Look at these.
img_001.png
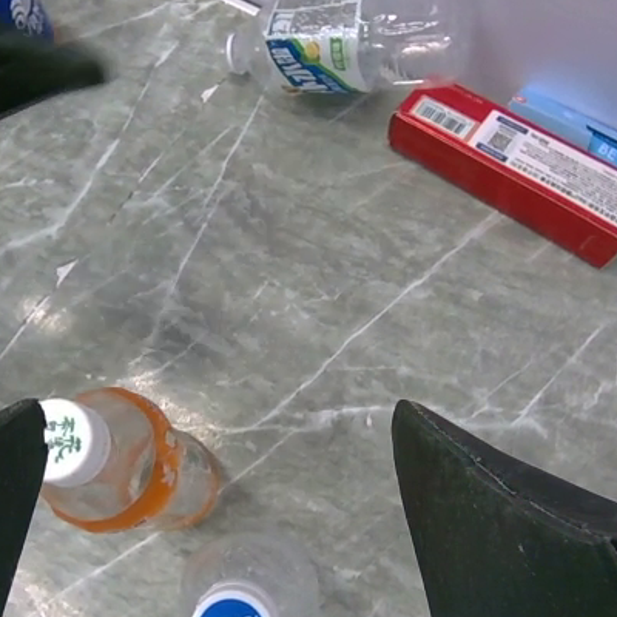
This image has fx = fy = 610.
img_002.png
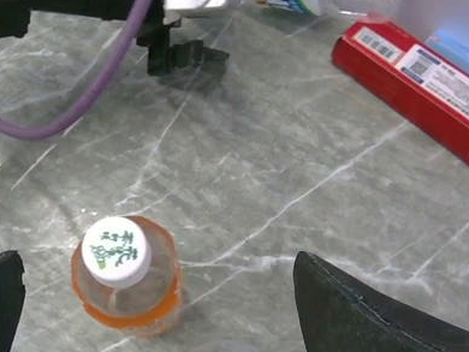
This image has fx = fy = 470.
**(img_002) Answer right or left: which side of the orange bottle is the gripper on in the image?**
right

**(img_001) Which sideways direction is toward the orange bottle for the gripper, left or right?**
left

